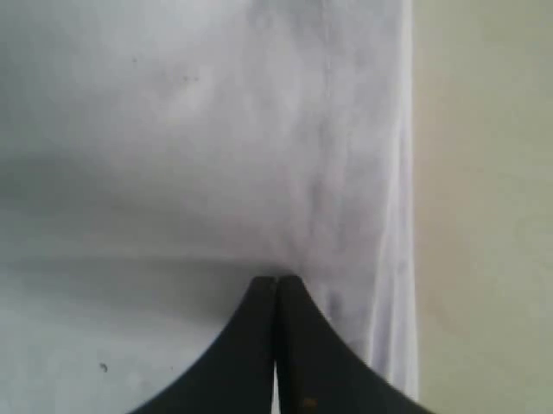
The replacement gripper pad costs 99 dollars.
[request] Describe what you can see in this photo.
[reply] A close, slightly blurry view shows pale grey-white fabric with soft folds lying on a light tan surface. A dark, pointed gripper reaches in from the bottom edge. The bare tan surface shows along the right side.
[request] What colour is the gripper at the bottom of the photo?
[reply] The gripper is black.
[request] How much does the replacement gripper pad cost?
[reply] The replacement gripper pad costs 99 dollars.
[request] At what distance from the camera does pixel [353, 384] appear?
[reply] roughly 0.068 m
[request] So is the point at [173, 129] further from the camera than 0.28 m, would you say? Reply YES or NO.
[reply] NO
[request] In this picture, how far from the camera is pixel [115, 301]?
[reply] roughly 0.121 m
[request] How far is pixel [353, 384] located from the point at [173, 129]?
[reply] roughly 0.077 m
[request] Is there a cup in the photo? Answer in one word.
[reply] No
